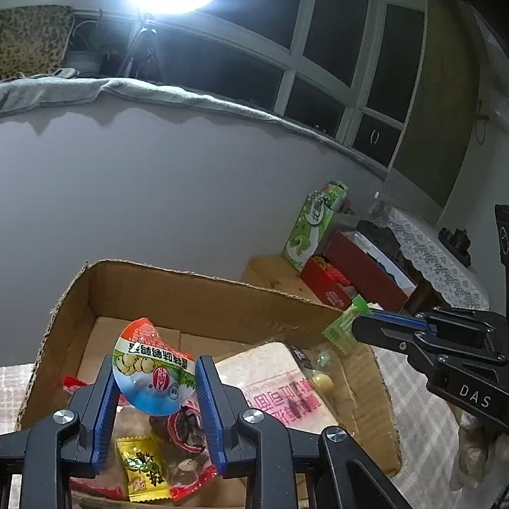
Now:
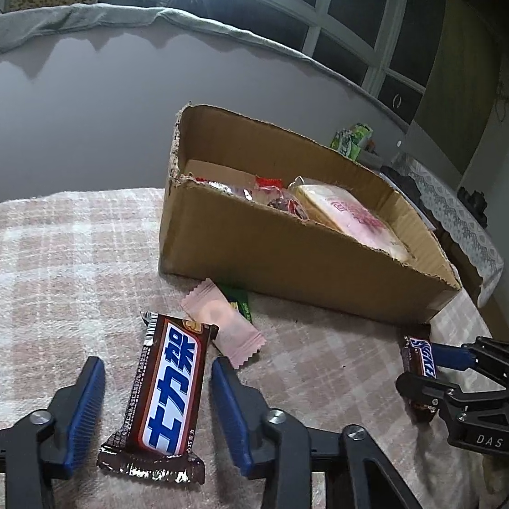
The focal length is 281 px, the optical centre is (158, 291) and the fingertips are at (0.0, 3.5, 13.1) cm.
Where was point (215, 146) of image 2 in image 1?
[123, 301]
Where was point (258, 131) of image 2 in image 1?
[174, 282]
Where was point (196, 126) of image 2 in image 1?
[100, 283]
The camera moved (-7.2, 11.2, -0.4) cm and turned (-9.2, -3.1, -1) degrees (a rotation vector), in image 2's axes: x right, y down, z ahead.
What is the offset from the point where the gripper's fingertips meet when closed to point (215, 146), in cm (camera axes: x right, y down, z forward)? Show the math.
Match in image 1: (123, 301)
Lens distortion: too large to triangulate
Estimated depth ~ 24.7 cm
Right of the camera ~ 5.6 cm
Down from the camera ~ -14.3 cm
From the fingertips = (right, down, depth) - fingertips = (5.6, -14.3, 24.7) - (0.0, 3.5, 13.1) = (5.6, -17.8, 11.6) cm
Between the fingers? no
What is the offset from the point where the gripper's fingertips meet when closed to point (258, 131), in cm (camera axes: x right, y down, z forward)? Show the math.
Match in image 1: (174, 282)
Lens distortion: too large to triangulate
Estimated depth ~ 22.8 cm
Right of the camera ~ 9.7 cm
Down from the camera ~ -15.6 cm
From the fingertips = (right, down, depth) - fingertips = (9.7, -15.6, 22.8) - (0.0, 3.5, 13.1) = (9.7, -19.1, 9.7) cm
Between the fingers? no
